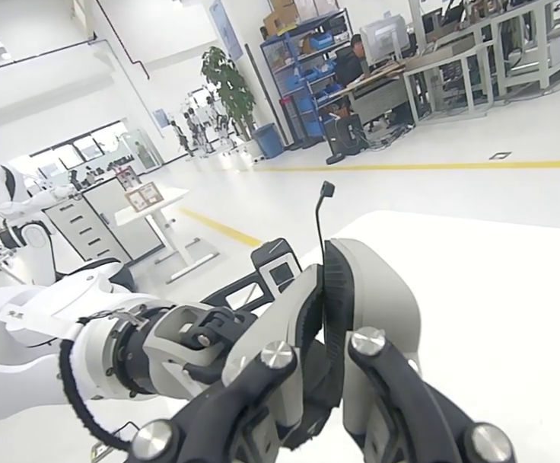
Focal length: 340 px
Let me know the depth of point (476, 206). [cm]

197.0 cm.

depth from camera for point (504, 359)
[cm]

33.0 cm.

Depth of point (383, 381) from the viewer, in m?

0.072 m.

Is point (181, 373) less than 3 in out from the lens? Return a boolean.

False

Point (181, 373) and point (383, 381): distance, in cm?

15.5 cm.

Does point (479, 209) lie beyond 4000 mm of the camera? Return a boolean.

False

